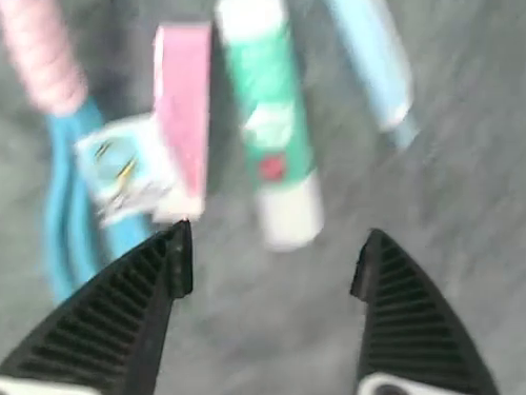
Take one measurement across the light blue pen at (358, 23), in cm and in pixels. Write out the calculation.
True size ≈ 1.8 cm
Edges: (340, 31), (387, 11)
Apparent size = √((387 - 340)² + (31 - 11)²) = 51 px
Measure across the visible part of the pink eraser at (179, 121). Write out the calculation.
True size ≈ 1.5 cm
Edges: (158, 121), (209, 122)
Apparent size = √((209 - 158)² + (122 - 121)²) = 51 px
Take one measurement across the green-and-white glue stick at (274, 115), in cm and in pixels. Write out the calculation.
True size ≈ 2.1 cm
Edges: (241, 122), (305, 110)
Apparent size = √((305 - 241)² + (122 - 110)²) = 65 px
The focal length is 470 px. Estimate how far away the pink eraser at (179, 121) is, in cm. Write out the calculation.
Depth = focal length × true size / apparent size = 470 × 1.5 / 51 = 13.8 cm
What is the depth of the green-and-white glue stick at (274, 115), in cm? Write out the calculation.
Depth = focal length × true size / apparent size = 470 × 2.1 / 65 = 15.2 cm
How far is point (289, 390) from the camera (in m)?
0.20
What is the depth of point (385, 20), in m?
0.16
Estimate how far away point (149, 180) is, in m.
0.15
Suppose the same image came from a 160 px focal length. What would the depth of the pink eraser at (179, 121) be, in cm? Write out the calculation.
Depth = focal length × true size / apparent size = 160 × 1.5 / 51 = 4.7 cm
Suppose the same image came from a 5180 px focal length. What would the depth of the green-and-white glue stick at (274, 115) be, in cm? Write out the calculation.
Depth = focal length × true size / apparent size = 5180 × 2.1 / 65 = 167.4 cm
